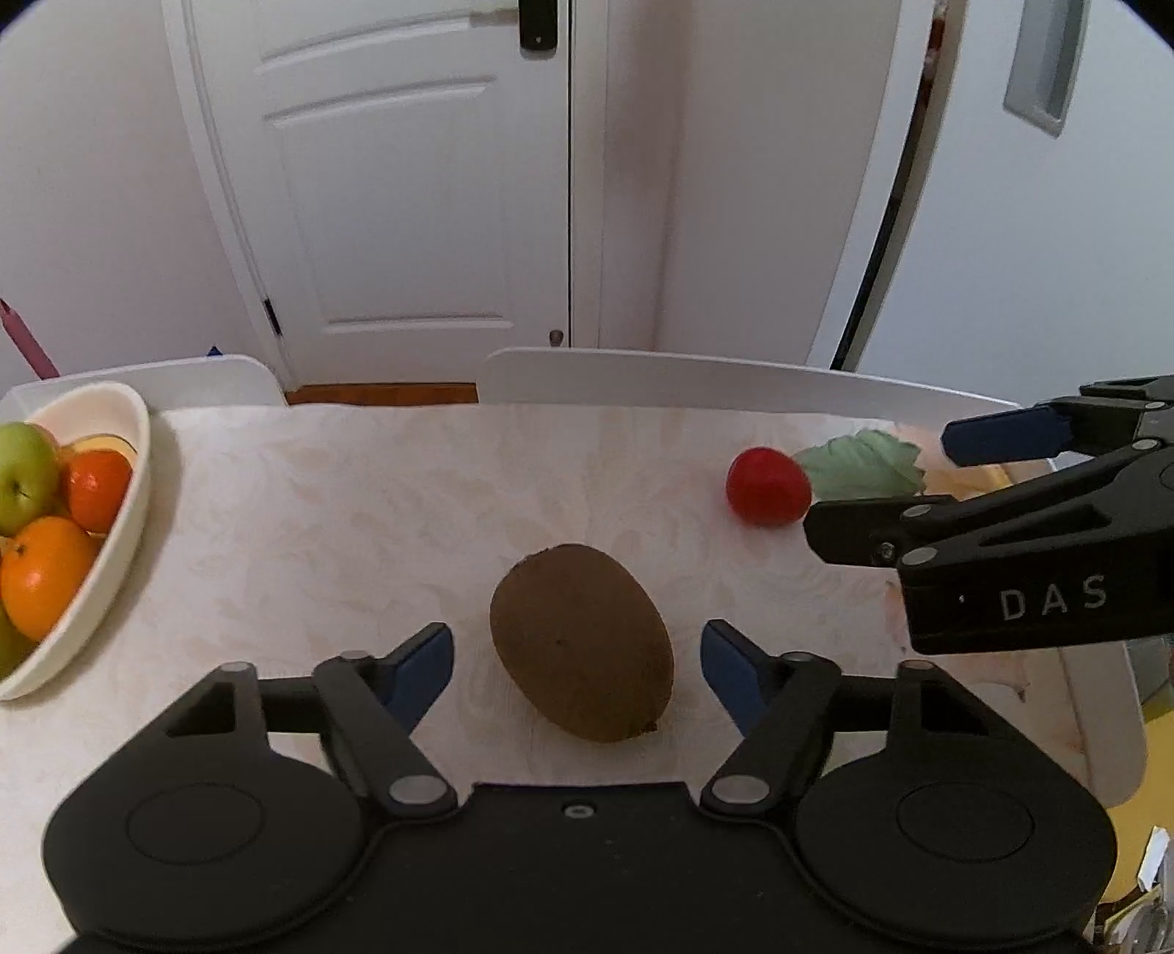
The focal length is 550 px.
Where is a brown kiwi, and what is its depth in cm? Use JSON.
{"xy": [580, 637], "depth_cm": 15.1}
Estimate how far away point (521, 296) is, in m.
1.168
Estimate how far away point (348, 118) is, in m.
0.800
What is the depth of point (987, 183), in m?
0.188
